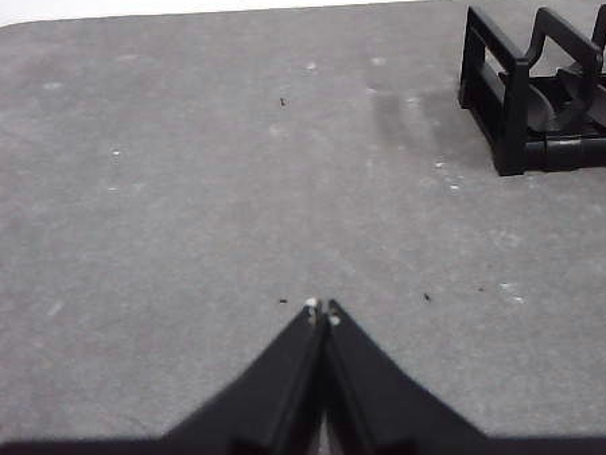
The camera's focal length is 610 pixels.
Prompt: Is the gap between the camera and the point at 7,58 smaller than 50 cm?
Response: nope

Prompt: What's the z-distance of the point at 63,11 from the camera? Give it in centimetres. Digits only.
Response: 73.5

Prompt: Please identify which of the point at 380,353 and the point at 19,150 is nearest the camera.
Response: point at 380,353

